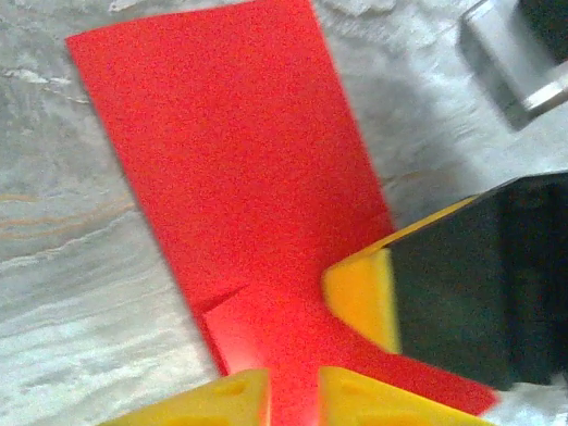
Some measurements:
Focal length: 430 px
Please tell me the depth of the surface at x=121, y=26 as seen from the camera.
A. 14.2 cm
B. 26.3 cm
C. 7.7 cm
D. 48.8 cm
A. 14.2 cm
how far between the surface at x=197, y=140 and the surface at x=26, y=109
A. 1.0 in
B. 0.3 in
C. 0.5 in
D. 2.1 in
D. 2.1 in
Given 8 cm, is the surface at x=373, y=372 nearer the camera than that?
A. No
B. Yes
A. No
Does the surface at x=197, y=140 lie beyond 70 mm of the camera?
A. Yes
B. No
A. Yes
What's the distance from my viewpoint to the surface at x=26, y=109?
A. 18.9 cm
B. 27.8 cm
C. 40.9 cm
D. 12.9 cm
D. 12.9 cm
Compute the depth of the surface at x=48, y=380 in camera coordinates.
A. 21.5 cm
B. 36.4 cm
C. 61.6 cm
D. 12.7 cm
D. 12.7 cm
